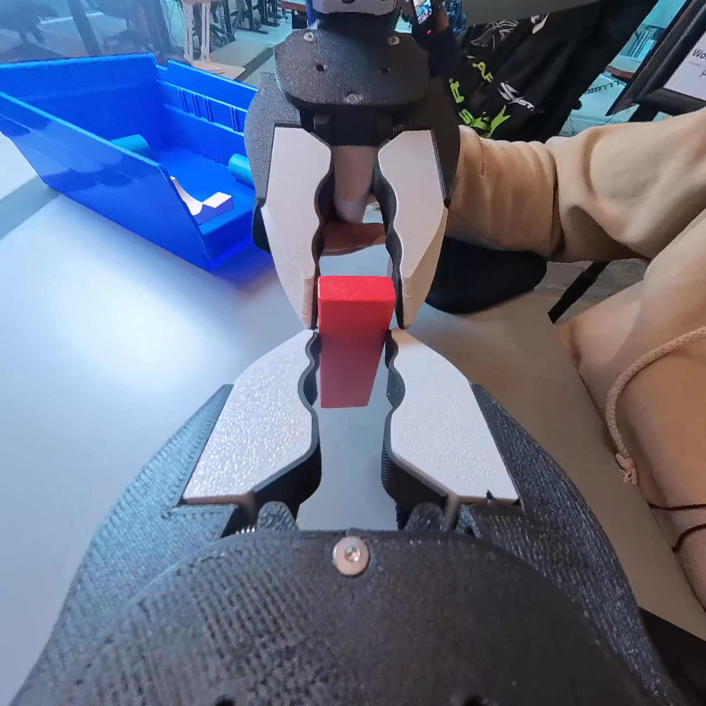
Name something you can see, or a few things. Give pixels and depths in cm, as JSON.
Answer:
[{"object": "blue bin", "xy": [114, 160], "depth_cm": 23.5}, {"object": "upright red block", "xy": [353, 336], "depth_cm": 12.5}, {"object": "grey bench", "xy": [114, 382], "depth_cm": 21.6}, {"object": "white arch block", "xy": [203, 206], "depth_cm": 32.0}, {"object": "beige sleeve", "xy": [554, 198], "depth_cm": 31.2}]

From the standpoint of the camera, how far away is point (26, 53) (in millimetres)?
2566

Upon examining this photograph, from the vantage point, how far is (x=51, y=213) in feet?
1.07

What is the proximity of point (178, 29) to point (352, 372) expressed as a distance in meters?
4.83

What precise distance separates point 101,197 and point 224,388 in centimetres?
34.5

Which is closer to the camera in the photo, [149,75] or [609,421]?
[609,421]

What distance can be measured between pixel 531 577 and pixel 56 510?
0.23 meters

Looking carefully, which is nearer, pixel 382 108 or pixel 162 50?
pixel 382 108

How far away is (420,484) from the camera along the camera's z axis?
67 millimetres

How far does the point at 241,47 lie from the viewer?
116.6cm

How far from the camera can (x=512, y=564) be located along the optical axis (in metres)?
0.05

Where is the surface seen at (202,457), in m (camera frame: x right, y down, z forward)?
(-0.036, 0.025, 0.071)

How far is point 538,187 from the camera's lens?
30.1cm

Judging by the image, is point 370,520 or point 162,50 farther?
point 162,50

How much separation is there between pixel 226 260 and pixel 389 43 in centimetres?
22.8

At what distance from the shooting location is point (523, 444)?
2.94 inches

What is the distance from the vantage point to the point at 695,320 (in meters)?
0.20

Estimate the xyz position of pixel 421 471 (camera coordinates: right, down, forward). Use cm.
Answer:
(1.6, 2.7, 6.8)
